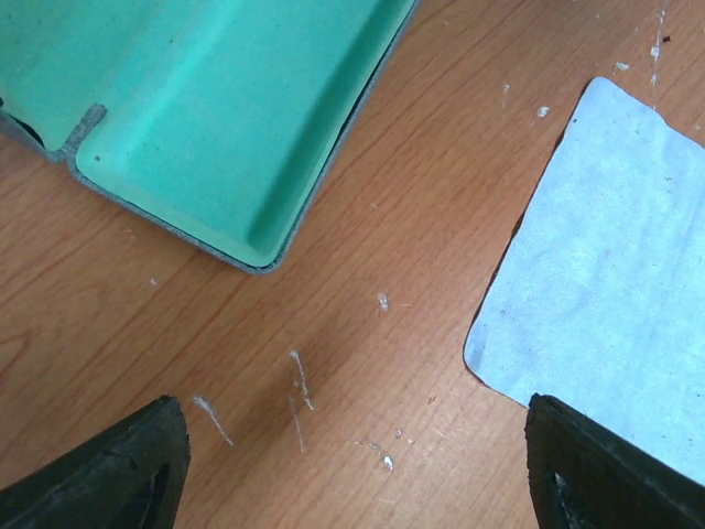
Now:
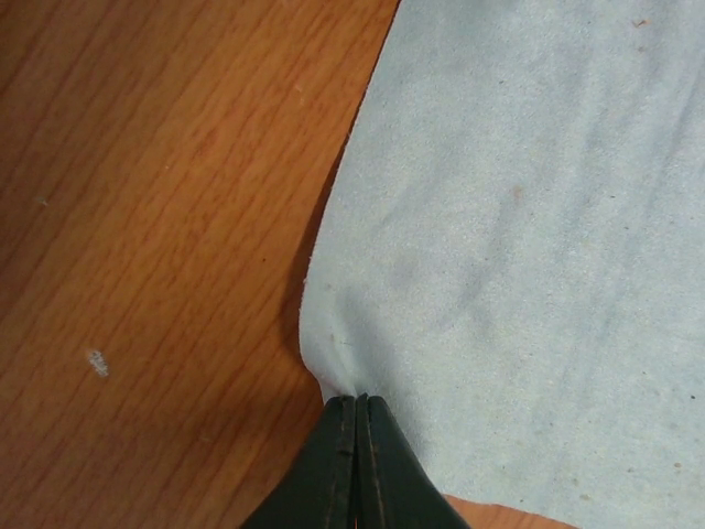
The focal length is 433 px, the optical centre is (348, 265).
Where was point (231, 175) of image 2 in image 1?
[469, 213]
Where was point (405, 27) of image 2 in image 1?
[559, 157]
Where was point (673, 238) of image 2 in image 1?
[686, 295]
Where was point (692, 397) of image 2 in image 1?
[698, 395]
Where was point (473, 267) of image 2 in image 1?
[582, 289]
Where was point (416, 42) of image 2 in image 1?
[563, 166]
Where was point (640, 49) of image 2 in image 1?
[668, 191]
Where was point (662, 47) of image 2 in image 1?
[678, 193]
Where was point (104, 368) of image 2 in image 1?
[386, 306]
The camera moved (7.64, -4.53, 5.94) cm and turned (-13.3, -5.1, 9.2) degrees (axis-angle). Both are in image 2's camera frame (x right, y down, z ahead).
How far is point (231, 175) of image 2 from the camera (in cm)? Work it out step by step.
Match in image 1: (469, 213)
Lens distortion: small
With the camera's turn undone = (469, 213) rotated by (13.3, 5.1, -9.2) degrees = (502, 79)
Disparity in x = 502 - 231 = 271 px
Pixels from centre = 502 - 348 = 154 px
Depth = (focal length * move right - pixels from centre * move ahead) / disparity = (433 * 7.64 - 154 * 5.94) / 271 = (3308.12 - 914.76) / 271 = 2393.36 / 271 = 8.8 cm
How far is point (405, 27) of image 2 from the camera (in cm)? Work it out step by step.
Match in image 1: (559, 157)
Lens distortion: small
With the camera's turn undone = (559, 157) rotated by (13.3, 5.1, -9.2) degrees = (602, -10)
Disparity in x = 602 - 405 = 197 px
Pixels from centre = 602 - 348 = 254 px
Depth = (focal length * move right - pixels from centre * move ahead) / disparity = (433 * 7.64 - 254 * 5.94) / 197 = (3308.12 - 1508.76) / 197 = 1799.36 / 197 = 9.1 cm
